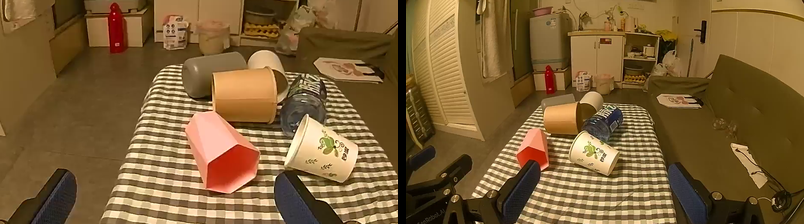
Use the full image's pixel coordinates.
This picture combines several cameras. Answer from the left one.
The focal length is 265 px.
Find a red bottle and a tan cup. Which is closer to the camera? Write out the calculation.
Red bottle: at (117, 28), depth: about 192.2 cm
Tan cup: at (245, 96), depth: about 35.6 cm
Depths: 35.6 < 192.2
Closer to the camera: tan cup
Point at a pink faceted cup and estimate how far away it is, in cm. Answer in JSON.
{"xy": [221, 153], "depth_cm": 25.5}
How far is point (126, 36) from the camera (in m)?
2.04
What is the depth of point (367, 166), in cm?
29.8
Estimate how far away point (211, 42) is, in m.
1.86
